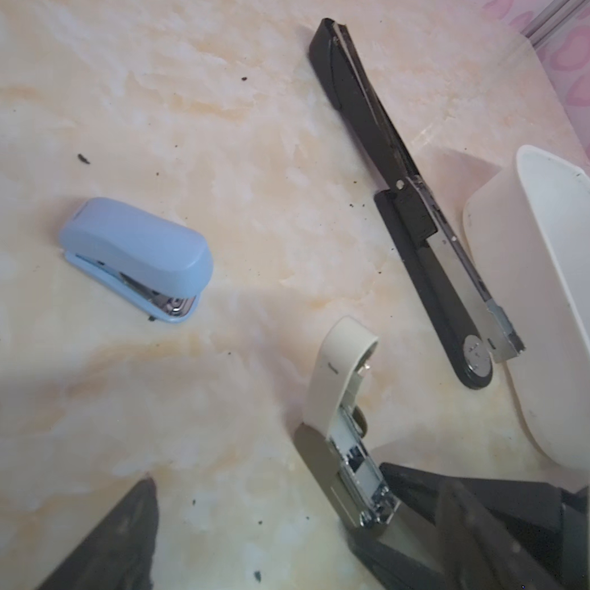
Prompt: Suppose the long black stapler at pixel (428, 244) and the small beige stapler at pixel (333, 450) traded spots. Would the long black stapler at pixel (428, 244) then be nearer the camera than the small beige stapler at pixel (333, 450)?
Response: yes

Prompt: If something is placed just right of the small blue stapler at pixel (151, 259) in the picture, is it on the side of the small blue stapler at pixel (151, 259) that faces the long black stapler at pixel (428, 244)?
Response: yes

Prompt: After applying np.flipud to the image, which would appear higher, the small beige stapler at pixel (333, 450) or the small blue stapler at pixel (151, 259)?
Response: the small beige stapler

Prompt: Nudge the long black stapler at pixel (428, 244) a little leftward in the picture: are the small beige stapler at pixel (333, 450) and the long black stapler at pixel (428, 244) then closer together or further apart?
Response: closer together

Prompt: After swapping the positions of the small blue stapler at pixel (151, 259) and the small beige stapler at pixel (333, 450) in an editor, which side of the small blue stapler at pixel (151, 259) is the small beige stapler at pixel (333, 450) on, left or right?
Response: left

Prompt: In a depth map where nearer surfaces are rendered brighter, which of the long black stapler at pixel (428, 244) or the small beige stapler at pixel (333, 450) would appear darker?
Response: the long black stapler

